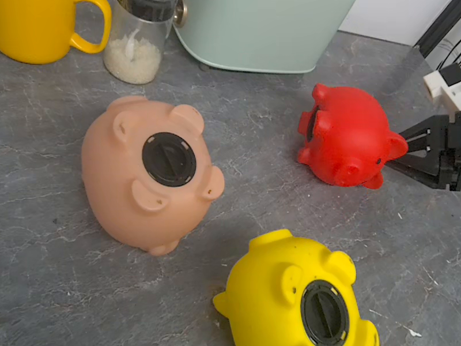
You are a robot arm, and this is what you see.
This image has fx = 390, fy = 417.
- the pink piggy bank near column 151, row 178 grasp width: 108 millimeters
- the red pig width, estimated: 104 millimeters
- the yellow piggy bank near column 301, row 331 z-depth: 264 millimeters
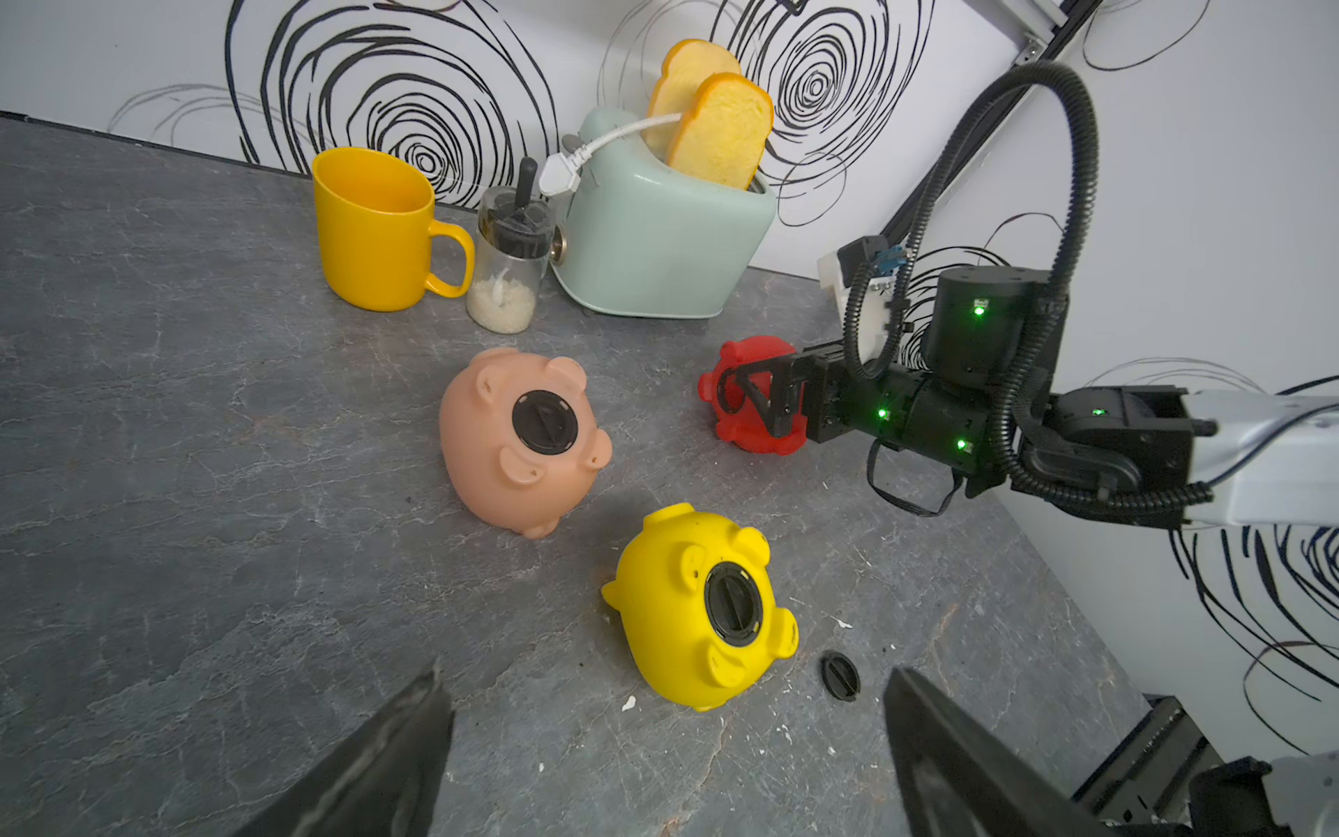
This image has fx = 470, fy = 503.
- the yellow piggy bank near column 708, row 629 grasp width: 96 millimeters
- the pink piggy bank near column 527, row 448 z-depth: 288 millimeters
